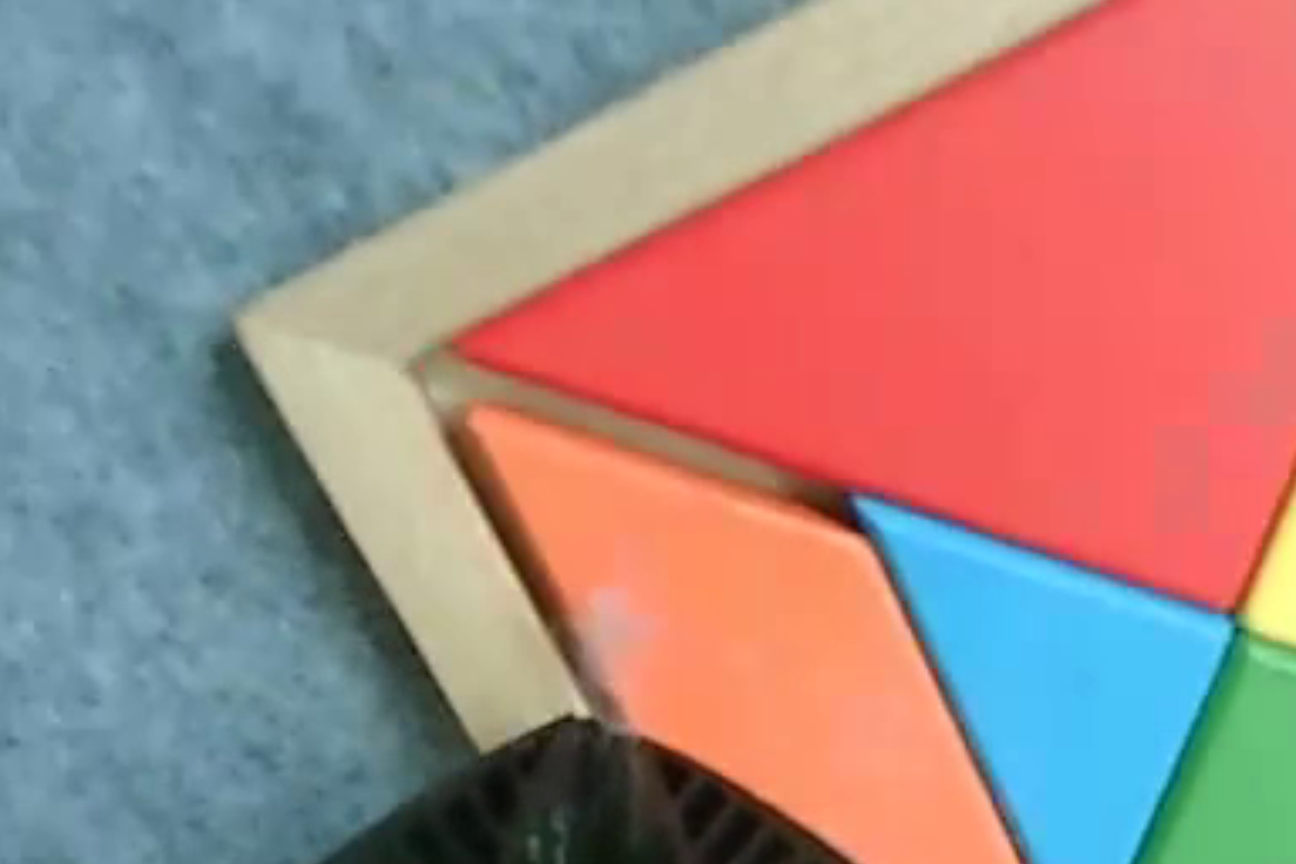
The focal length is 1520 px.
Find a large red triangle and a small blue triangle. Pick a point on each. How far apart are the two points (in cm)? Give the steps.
Large red triangle: at (1074, 241), depth ≈ 12.0 cm
Small blue triangle: at (1074, 680), depth ≈ 12.8 cm
Offset across the image ≈ 3.6 cm
Depth offset = 12.8 − 12.0 = 0.8 cm
Total distance = √(offset across the image² + depth offset²) = √(3.6² + 0.8²) = 3.7 cm
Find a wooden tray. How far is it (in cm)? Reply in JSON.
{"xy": [939, 25], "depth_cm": 11.6}
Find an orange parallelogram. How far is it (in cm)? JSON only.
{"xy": [750, 680], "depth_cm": 12.9}
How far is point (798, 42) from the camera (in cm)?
11.6
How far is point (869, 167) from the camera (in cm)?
11.8
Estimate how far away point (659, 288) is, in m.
0.120
